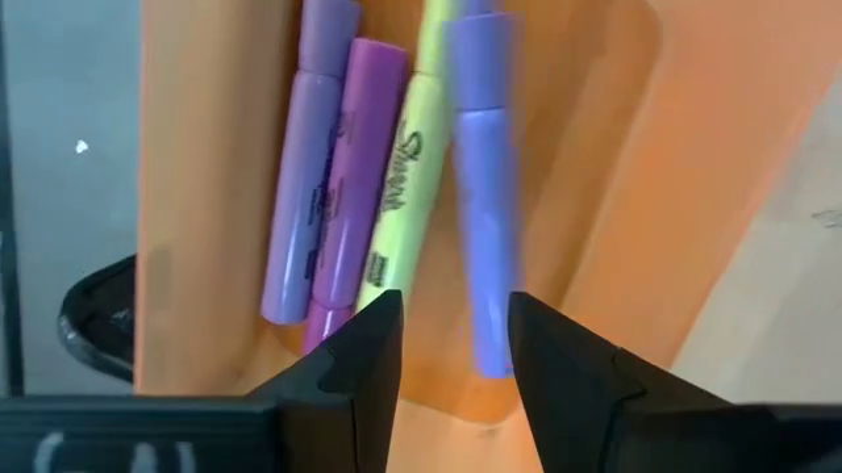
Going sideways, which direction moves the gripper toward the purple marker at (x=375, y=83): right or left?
Left
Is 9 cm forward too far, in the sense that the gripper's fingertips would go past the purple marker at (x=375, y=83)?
Yes
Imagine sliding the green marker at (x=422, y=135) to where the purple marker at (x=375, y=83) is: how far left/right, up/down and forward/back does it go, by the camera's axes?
1.4 cm to the left; 1.6 cm up; 0.1 cm back
